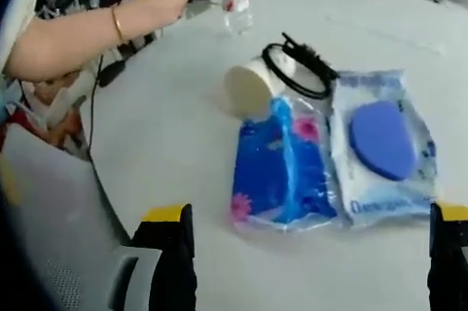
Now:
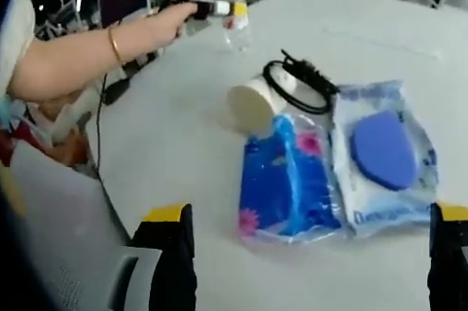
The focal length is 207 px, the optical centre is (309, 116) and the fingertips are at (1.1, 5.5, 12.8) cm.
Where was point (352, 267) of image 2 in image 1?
[348, 258]
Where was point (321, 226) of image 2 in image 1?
[316, 214]
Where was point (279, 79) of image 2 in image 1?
[279, 61]
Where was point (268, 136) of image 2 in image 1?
[264, 119]
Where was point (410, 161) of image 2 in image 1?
[409, 152]
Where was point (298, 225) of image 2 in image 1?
[293, 213]
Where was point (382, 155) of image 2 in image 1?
[381, 144]
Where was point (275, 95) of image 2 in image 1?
[274, 77]
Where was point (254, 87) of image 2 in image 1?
[253, 69]
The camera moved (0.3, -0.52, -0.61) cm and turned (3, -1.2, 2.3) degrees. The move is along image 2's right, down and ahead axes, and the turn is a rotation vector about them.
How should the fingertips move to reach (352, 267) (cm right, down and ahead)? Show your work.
In image 1: (348, 258)
Lens distortion: too large to triangulate
Estimated depth ≈ 14.5 cm
Right of the camera ≈ 3.8 cm
Down from the camera ≈ 13.5 cm
Offset = (right, down, depth) − fingertips = (3.8, 13.5, 14.5) − (1.1, 5.5, 12.8) = (2.7, 8.0, 1.7) cm
Between the fingers? no
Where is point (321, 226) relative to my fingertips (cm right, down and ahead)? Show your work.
In image 1: (316, 214)
Lens distortion: too large to triangulate
Estimated depth ≈ 16.1 cm
Right of the camera ≈ 1.0 cm
Down from the camera ≈ 9.6 cm
Offset = (right, down, depth) − fingertips = (1.0, 9.6, 16.1) − (1.1, 5.5, 12.8) = (-0.1, 4.1, 3.3) cm
Between the fingers? no
